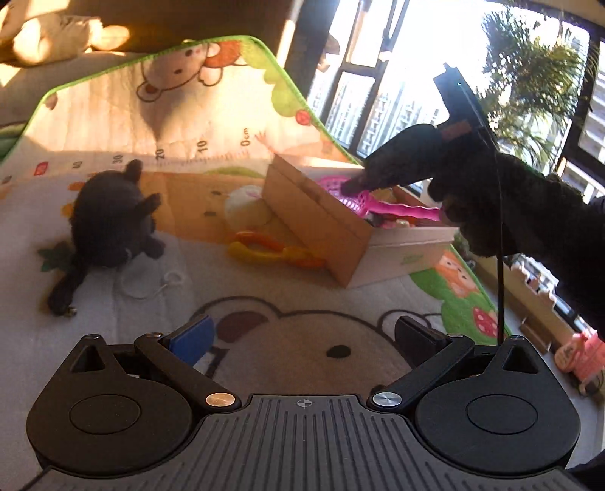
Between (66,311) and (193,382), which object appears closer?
(193,382)

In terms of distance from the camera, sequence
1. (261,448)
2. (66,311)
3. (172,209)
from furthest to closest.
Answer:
1. (172,209)
2. (66,311)
3. (261,448)

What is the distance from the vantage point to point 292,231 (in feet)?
1.085

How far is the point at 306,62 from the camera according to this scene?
107.8 cm

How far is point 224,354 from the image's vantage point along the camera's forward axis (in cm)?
17.1

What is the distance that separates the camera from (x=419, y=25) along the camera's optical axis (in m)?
1.974

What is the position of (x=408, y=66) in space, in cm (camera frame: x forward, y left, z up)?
(222.2, -103.5, 181.5)

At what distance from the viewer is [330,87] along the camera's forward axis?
3148 mm

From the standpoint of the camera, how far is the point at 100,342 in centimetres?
7.4

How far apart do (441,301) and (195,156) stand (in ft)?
1.817

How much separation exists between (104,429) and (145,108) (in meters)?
0.676

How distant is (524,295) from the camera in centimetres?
149.7

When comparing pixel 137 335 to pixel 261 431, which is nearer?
pixel 261 431

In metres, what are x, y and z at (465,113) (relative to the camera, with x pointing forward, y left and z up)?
(0.191, -0.138, 0.117)

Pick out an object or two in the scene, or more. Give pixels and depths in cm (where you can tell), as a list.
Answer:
- play mat [113, 113]: 49.3 cm
- box [408, 249]: 29.4 cm
- dark plush animal [109, 222]: 16.8 cm
- racket [359, 198]

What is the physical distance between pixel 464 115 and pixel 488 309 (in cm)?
27.3

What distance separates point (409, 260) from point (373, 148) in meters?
2.770

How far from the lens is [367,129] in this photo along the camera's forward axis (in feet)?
9.164
